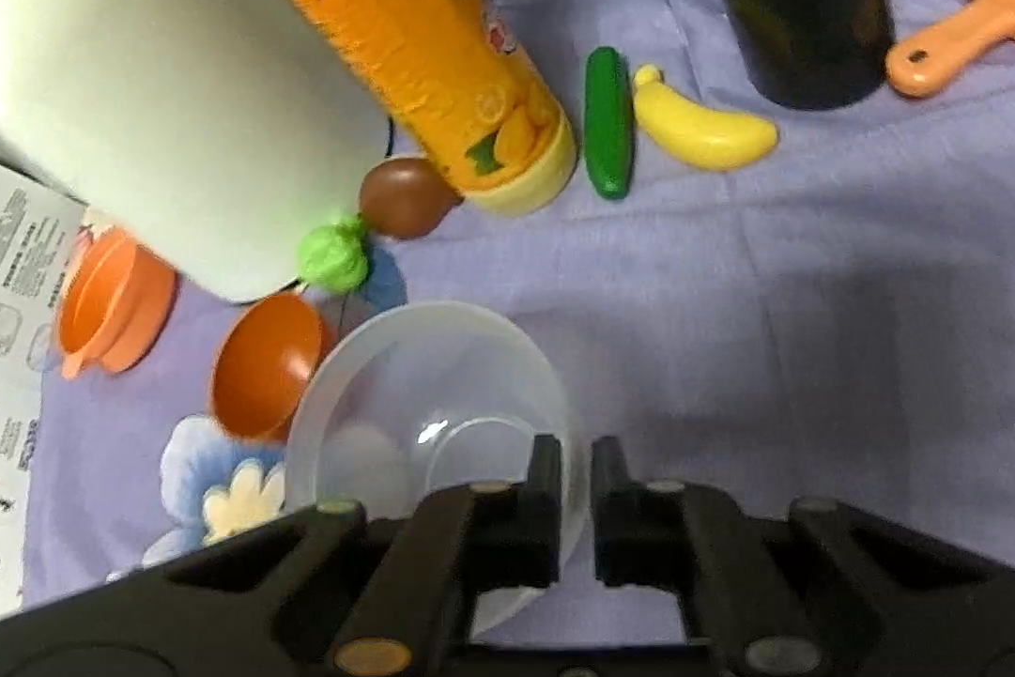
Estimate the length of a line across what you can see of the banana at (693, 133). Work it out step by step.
Real size ≈ 2.3 cm
Edge pixels: (680, 161), (706, 107)
Size in pixels = √((706 − 680)² + (161 − 107)²) = 60 px
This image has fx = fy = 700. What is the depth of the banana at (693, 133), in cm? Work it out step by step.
Distance from the camera = focal length × real size / size in pixels = 700 × 2.3 / 60 = 26.8 cm
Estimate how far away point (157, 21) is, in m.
0.225
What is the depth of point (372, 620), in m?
0.061
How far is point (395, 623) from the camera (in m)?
0.061
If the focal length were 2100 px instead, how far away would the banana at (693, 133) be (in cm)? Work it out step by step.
Distance from the camera = focal length × real size / size in pixels = 2100 × 2.3 / 60 = 80.5 cm
